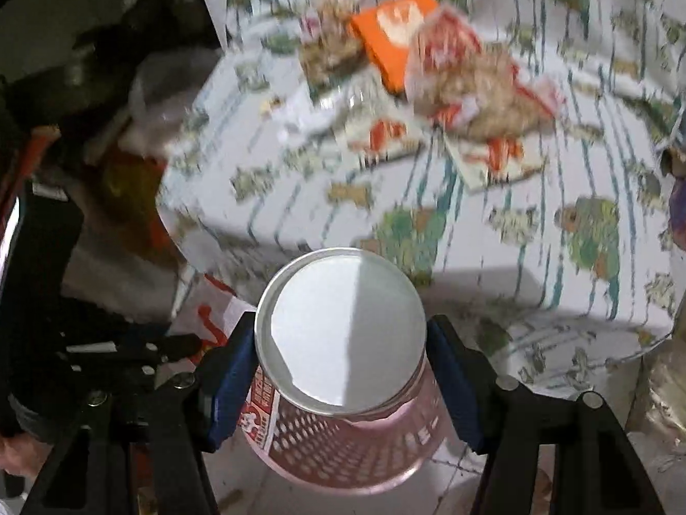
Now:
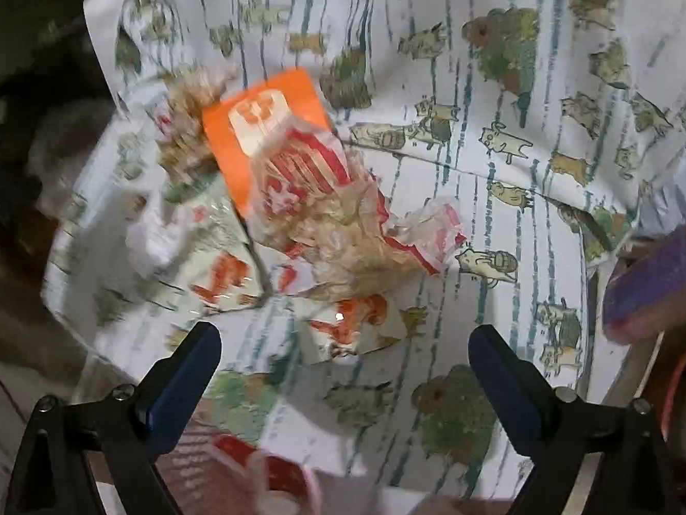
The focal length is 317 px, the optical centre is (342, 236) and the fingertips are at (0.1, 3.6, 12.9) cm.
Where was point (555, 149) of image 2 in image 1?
[613, 55]
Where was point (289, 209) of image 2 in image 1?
[447, 64]
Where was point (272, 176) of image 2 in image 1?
[432, 42]
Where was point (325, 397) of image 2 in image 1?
[487, 220]
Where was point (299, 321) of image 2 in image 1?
[457, 159]
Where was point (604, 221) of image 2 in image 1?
[658, 107]
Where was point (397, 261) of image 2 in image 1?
[529, 106]
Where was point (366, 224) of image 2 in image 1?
[504, 76]
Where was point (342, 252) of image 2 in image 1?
[493, 91]
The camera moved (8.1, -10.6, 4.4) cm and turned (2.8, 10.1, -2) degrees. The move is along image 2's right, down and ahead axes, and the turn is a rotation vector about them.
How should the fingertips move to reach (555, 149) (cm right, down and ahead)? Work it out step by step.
In image 1: (613, 55)
Lens distortion: too large to triangulate
Estimated depth ≈ 22.8 cm
Right of the camera ≈ 19.1 cm
Down from the camera ≈ -7.8 cm
From the fingertips = (right, down, depth) − fingertips = (19.1, -7.8, 22.8) − (0.1, 3.6, 12.9) = (19.0, -11.4, 9.9) cm
Is that point where the fingertips would close? no
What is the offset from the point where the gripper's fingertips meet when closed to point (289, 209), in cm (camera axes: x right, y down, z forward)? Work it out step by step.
In image 1: (447, 64)
Lens distortion: too large to triangulate
Estimated depth ≈ 18.2 cm
Right of the camera = (x − centre x) × depth / focal length = (289 − 342) × 18.2 / 317 = -3.0 cm
Down from the camera = (y − centre y) × depth / focal length = (209 − 236) × 18.2 / 317 = -1.6 cm
From the fingertips = (right, down, depth) − fingertips = (-3.0, -1.6, 18.2) − (0.1, 3.6, 12.9) = (-3.1, -5.2, 5.3) cm
Is that point where the fingertips would close? no
